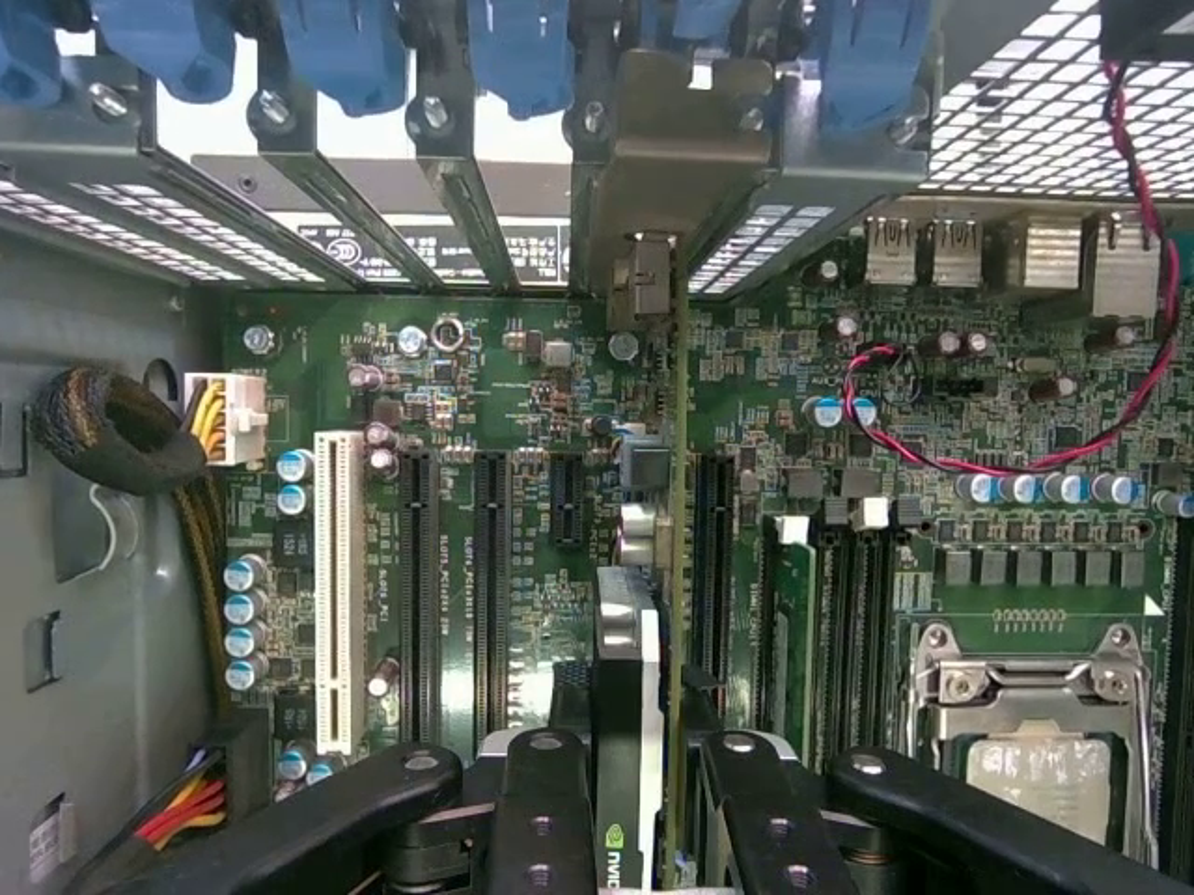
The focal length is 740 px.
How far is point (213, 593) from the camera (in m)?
0.20
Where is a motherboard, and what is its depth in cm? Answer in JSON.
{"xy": [967, 623], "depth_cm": 21.2}
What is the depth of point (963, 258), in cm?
19.1
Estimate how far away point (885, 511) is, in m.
0.19
